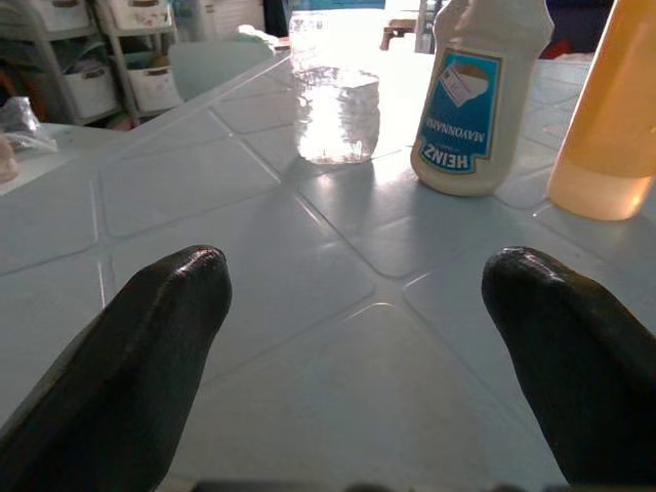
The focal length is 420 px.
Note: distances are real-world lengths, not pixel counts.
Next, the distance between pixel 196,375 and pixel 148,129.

About 32.2 cm

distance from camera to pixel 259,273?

About 19.7 cm

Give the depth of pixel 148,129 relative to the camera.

About 35.4 cm

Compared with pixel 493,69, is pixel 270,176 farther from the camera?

Yes

